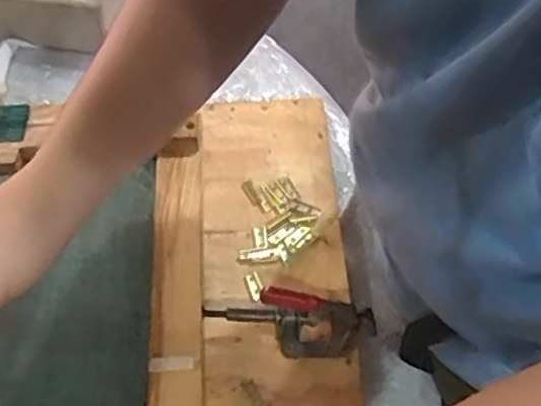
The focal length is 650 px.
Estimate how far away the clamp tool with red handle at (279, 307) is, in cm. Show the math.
Endpoints: (202, 308), (355, 348)
Actual size ≈ 13.6 cm
Apparent size = √((355 - 202)² + (348 - 308)²) = 158 px
Depth = focal length × actual size / apparent size = 650 × 13.6 / 158 = 55.9 cm
